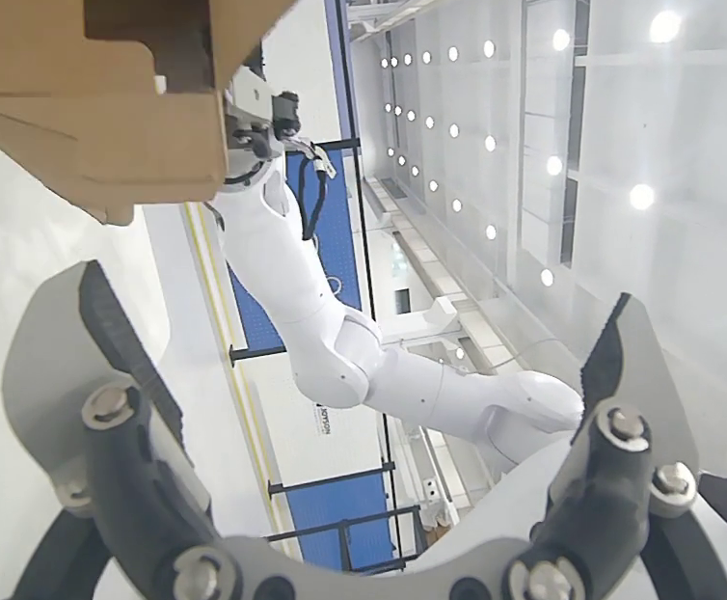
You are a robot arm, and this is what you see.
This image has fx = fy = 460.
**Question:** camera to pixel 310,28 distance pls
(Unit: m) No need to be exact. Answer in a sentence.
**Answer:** It's 2.7 m away.

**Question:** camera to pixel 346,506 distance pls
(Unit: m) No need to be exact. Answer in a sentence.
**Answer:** It's 3.8 m away.

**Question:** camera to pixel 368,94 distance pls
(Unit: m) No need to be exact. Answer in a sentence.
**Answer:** It's 7.5 m away.

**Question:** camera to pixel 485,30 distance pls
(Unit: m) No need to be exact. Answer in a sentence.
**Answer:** It's 6.0 m away.

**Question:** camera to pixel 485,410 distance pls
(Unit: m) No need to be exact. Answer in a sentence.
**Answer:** It's 0.6 m away.

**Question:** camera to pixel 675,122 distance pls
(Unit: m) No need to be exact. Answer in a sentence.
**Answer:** It's 3.9 m away.

